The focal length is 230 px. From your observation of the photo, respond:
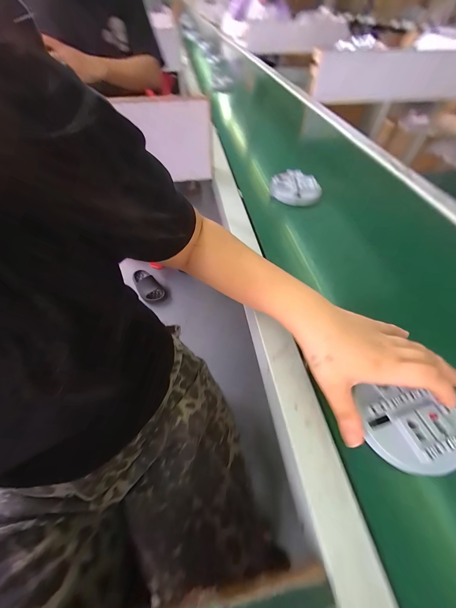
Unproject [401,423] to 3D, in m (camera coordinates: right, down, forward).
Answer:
(0.165, 0.113, 0.217)

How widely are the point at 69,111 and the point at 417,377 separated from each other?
1.063 ft

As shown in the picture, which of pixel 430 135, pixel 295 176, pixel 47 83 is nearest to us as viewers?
pixel 47 83

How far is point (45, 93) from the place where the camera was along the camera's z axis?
0.132 meters

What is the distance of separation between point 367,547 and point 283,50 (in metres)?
2.624

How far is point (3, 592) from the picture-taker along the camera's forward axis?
260 mm

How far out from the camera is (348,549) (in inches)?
7.03

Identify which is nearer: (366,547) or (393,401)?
(366,547)

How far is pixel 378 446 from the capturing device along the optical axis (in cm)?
21.5

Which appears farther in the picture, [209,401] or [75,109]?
[209,401]

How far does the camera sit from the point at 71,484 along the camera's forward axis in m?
0.275

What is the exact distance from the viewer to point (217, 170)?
1.810 feet

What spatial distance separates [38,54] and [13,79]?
0.091 ft

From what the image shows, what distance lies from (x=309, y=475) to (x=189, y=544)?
0.214 metres

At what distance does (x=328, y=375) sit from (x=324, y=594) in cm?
15.3

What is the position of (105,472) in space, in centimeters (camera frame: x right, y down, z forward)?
(-15.7, 21.6, 29.3)

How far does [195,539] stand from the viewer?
0.965 feet

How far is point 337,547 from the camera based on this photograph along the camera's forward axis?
18.0 cm

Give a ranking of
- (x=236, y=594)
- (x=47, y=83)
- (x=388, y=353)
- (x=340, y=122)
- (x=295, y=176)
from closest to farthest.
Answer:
(x=47, y=83)
(x=236, y=594)
(x=388, y=353)
(x=295, y=176)
(x=340, y=122)

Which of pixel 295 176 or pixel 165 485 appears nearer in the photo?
pixel 165 485

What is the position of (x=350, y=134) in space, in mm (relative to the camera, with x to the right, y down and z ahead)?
(371, -516, 696)

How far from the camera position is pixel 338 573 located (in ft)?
0.560

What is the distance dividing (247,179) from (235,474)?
1.000m
